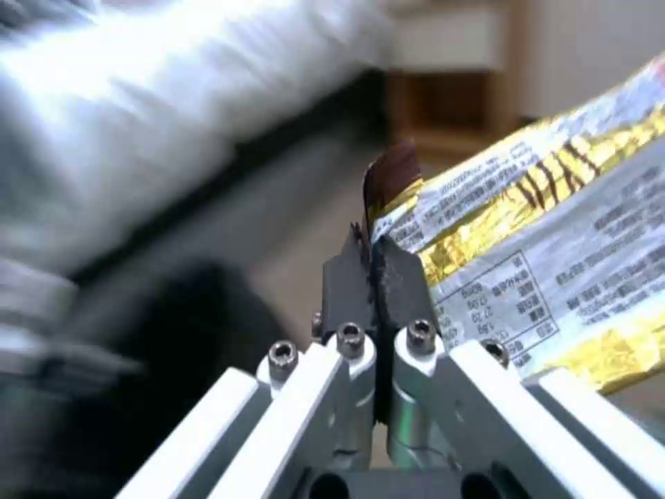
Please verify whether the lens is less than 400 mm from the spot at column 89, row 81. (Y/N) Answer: N
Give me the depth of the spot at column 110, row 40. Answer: roughly 646 mm
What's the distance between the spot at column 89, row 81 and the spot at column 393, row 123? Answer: roughly 1021 mm
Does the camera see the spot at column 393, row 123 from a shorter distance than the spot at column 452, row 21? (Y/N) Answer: N
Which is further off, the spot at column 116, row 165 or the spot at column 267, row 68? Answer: the spot at column 267, row 68
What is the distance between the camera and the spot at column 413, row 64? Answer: roughly 1184 mm
